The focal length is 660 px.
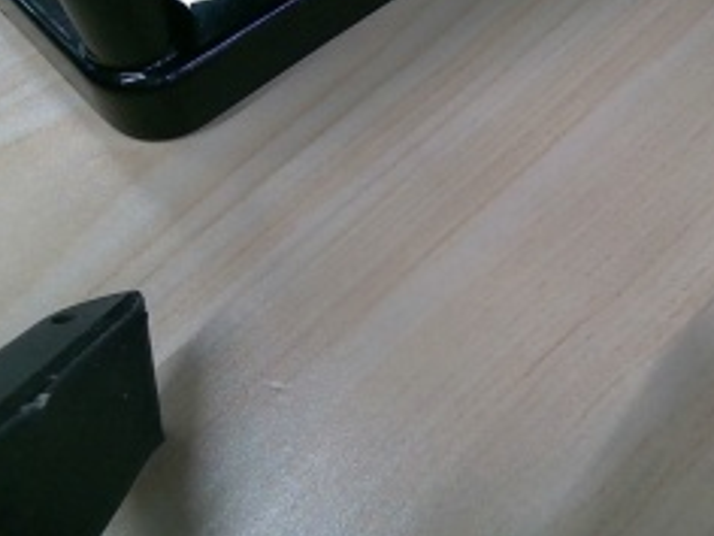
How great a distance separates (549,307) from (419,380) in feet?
0.08

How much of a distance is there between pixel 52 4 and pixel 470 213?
83 mm

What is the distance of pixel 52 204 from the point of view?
118 mm

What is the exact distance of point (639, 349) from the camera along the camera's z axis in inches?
3.91

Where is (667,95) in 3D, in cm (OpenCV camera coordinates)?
(5.9, -3.3, 12.1)

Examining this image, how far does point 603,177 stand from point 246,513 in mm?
80

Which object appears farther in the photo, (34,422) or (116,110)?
(116,110)

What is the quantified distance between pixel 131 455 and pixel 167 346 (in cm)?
2.7

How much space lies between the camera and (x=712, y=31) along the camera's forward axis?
0.13m

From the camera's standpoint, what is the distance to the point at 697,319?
101 mm

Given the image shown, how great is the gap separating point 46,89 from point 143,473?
7.7cm

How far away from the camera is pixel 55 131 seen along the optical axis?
12.5cm

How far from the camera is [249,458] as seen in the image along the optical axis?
0.10 m

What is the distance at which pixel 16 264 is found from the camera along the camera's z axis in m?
0.11

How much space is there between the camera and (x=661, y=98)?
12.1 centimetres

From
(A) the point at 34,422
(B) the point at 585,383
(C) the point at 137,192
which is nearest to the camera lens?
(A) the point at 34,422

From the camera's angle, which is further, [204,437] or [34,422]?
[204,437]

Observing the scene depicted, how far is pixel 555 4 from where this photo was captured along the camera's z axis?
13.3 centimetres

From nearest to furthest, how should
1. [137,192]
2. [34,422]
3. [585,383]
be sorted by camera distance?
[34,422]
[585,383]
[137,192]

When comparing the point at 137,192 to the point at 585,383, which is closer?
the point at 585,383

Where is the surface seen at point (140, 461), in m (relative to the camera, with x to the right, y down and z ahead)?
(-0.027, 0.024, 0.084)

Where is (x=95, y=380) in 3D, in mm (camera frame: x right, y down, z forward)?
(-28, 12, 73)
